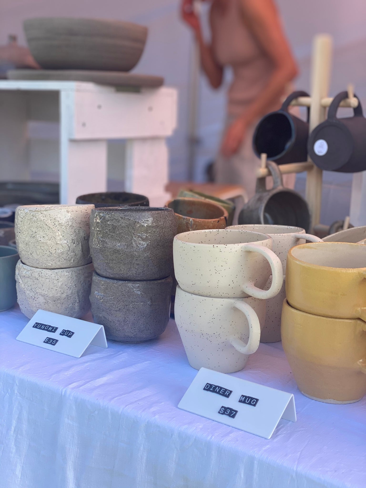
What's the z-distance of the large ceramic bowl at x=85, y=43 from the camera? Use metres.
Its depth is about 1.413 metres.
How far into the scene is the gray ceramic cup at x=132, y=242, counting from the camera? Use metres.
Its depth is about 0.950 metres.
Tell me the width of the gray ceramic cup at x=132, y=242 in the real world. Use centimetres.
I'd estimate 9.7 centimetres.
